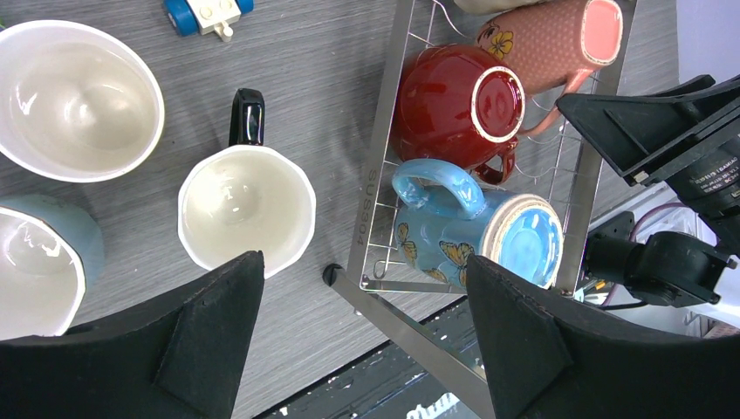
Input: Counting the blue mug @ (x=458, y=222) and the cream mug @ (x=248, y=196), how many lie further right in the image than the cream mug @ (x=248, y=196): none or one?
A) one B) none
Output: A
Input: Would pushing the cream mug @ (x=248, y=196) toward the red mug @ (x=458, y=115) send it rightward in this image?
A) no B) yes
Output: B
